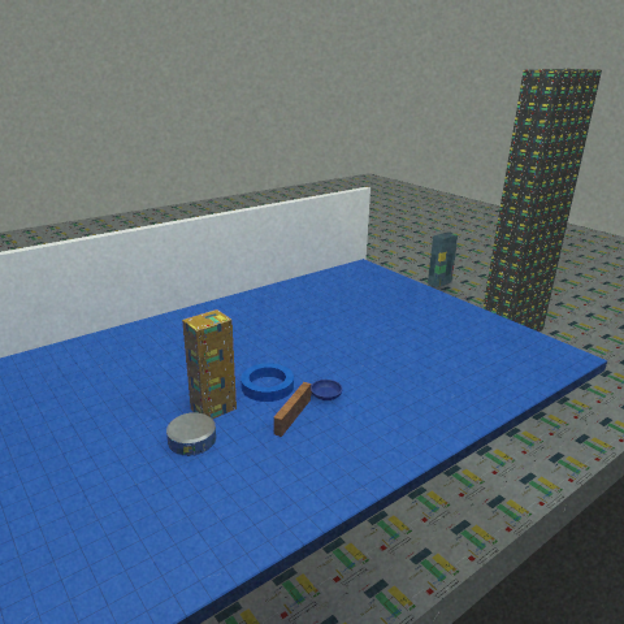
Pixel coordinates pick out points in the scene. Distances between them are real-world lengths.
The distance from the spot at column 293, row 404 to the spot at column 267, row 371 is 170mm.
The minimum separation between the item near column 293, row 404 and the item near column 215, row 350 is 102mm.
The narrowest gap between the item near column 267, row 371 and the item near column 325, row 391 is 38mm.
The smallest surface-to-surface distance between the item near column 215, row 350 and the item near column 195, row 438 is 12mm.
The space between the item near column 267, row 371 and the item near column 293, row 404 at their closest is 31mm.
